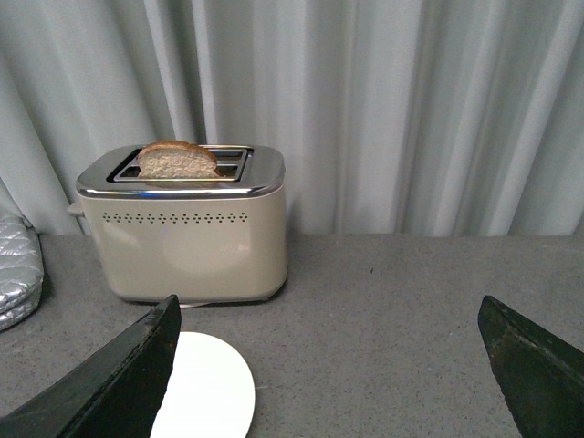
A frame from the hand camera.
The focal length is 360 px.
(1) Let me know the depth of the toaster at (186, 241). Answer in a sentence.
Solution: Measured from the camera, the toaster at (186, 241) is 44.1 centimetres away.
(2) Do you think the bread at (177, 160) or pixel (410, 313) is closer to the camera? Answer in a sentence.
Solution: Comparing how far the bread at (177, 160) and pixel (410, 313) are from the camera, the nearer is the bread at (177, 160).
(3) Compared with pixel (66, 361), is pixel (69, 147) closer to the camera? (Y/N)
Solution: N
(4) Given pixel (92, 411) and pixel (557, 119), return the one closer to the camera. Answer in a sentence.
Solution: Comparing how far pixel (92, 411) and pixel (557, 119) are from the camera, the nearer is pixel (92, 411).
